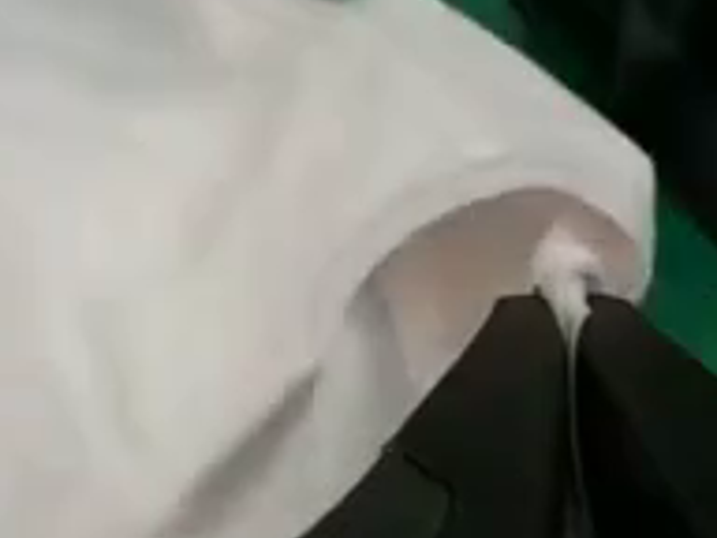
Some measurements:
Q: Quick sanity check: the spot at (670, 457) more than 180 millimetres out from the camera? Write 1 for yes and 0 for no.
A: 0
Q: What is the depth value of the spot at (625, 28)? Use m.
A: 0.197 metres
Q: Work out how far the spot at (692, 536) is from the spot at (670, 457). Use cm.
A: 0.8 centimetres
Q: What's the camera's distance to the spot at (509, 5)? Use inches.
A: 9.7 inches
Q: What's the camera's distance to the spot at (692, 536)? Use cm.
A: 6.7 centimetres
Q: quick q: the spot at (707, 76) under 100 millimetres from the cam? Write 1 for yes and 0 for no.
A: 0
